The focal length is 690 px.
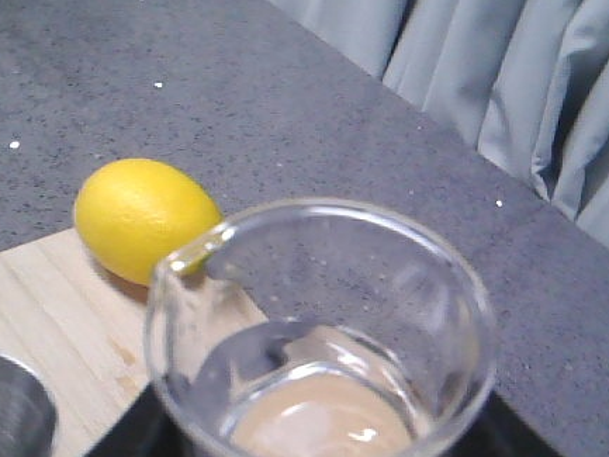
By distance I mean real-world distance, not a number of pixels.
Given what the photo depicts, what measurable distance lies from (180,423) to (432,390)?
1.93 inches

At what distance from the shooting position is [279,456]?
12.8cm

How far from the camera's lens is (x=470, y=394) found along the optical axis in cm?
10.4

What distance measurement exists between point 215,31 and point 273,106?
121 mm

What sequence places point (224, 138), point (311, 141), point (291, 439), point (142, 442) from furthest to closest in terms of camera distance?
point (311, 141) > point (224, 138) > point (291, 439) > point (142, 442)

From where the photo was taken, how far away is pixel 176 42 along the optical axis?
62.6 centimetres

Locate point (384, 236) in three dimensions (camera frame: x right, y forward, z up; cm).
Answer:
(1.4, 11.9, -0.1)

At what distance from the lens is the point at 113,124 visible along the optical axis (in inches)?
20.19

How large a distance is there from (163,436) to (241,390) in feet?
0.118

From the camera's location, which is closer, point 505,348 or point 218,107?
point 505,348

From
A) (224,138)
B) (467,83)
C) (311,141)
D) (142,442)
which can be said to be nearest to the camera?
(142,442)

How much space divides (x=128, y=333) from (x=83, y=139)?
189mm

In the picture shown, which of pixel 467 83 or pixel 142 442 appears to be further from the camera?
pixel 467 83

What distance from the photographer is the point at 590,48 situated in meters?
0.522

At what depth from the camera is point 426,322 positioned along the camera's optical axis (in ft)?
0.395

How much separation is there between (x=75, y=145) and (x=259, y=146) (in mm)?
138

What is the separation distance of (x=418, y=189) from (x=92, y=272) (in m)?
0.290

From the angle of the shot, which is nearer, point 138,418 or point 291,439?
point 138,418

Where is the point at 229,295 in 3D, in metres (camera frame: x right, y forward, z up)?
(-0.013, 0.122, -0.012)

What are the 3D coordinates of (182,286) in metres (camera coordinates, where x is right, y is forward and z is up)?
(-0.020, 0.113, -0.009)

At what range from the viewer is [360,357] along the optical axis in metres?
0.134

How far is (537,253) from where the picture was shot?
0.553m

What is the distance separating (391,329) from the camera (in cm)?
12.7
